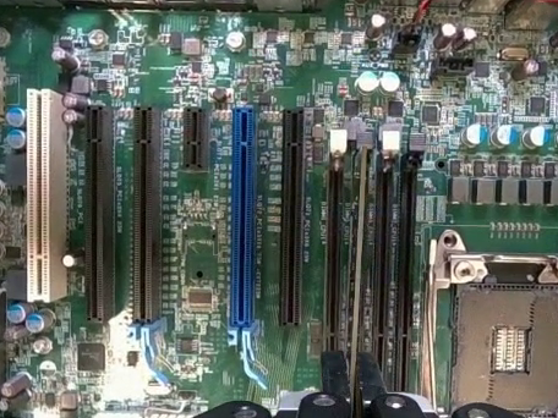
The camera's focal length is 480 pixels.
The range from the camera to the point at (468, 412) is 9.8 centimeters.
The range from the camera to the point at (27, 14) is 21.0 centimeters.
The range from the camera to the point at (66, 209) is 20.8 centimeters.
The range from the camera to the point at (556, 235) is 19.7 centimeters.
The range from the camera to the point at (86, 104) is 20.4 centimeters.
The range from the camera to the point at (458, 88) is 20.0 centimeters.
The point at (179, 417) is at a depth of 20.6 centimeters.
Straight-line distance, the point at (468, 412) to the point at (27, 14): 22.1 centimeters.
